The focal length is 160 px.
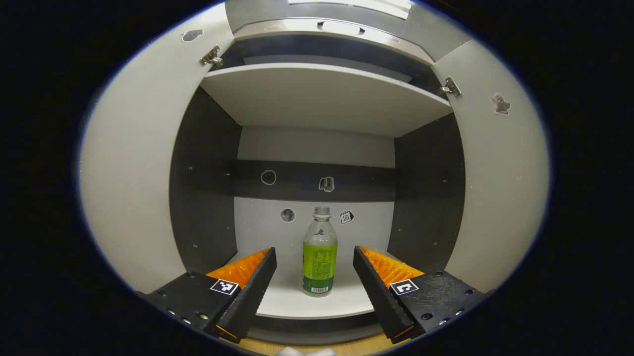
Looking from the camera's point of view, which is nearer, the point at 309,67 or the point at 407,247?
the point at 309,67

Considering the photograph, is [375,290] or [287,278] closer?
[375,290]

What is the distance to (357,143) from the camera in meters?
0.442

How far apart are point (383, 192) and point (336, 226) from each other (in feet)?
0.600

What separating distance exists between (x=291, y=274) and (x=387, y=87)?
490 millimetres

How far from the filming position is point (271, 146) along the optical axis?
40.8 cm

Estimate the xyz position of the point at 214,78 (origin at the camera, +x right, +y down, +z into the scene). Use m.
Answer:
(-0.163, -0.184, 0.161)

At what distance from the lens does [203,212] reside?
0.240 meters

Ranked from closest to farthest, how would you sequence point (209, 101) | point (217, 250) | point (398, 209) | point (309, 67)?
1. point (309, 67)
2. point (209, 101)
3. point (217, 250)
4. point (398, 209)

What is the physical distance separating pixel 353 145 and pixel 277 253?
0.418 meters

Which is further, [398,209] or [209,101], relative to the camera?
[398,209]

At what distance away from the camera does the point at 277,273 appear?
12.63 inches

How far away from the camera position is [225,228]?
1.085 ft

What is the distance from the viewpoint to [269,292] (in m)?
0.232

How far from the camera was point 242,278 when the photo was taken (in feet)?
0.273

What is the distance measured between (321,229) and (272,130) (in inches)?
12.94

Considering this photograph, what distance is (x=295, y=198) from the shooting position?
1.351ft

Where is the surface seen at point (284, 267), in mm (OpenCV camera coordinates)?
(-87, 267, 359)

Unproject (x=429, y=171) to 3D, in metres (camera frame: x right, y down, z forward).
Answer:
(0.266, -0.024, 0.302)

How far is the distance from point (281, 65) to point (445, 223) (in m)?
0.431

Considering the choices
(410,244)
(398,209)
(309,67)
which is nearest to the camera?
(309,67)

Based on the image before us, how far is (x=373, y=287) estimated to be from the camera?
81mm

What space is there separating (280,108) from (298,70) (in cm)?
13.6
